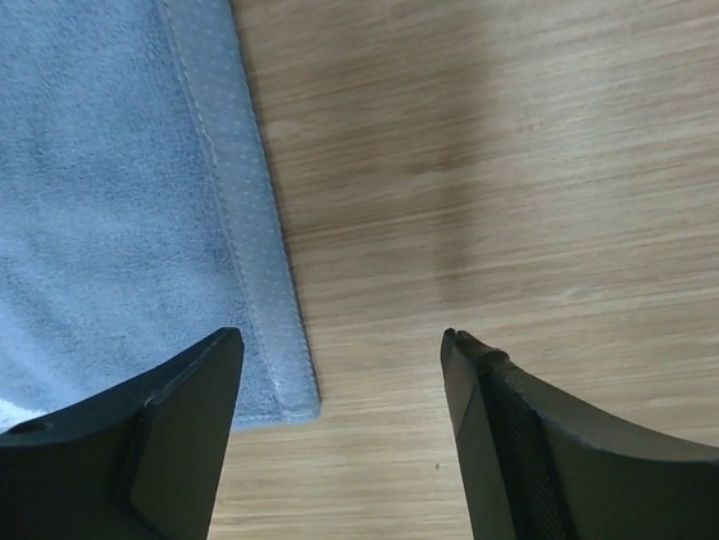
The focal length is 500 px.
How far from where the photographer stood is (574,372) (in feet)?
0.569

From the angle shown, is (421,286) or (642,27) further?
(421,286)

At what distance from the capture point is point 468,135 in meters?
0.135

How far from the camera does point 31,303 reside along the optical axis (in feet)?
0.591

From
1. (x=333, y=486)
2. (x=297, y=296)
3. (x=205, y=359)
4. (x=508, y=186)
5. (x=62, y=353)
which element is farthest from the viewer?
(x=333, y=486)

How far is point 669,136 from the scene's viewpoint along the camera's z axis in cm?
13.1

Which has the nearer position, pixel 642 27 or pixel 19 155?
pixel 642 27

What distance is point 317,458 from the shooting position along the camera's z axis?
0.209m

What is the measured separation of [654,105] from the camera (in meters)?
0.127

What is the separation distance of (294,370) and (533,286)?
89 mm

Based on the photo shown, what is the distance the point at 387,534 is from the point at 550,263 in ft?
0.513

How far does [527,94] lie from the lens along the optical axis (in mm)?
129

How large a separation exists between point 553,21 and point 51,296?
0.596ft

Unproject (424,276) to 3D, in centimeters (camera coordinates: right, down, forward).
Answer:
(2.1, 0.2, 15.9)

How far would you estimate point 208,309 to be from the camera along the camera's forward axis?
0.571ft

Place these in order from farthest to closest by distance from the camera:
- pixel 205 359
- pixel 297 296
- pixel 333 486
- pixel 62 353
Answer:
pixel 333 486 > pixel 62 353 > pixel 297 296 > pixel 205 359

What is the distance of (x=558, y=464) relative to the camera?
7.0cm

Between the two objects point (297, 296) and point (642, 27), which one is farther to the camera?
point (297, 296)

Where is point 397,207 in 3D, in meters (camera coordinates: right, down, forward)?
(0.011, -0.018, 0.148)

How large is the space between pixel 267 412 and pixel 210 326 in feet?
0.146

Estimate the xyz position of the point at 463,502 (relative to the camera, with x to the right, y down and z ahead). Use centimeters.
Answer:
(4.5, 10.1, 21.6)

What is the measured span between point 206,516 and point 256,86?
0.353ft

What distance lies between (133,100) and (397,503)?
189 millimetres
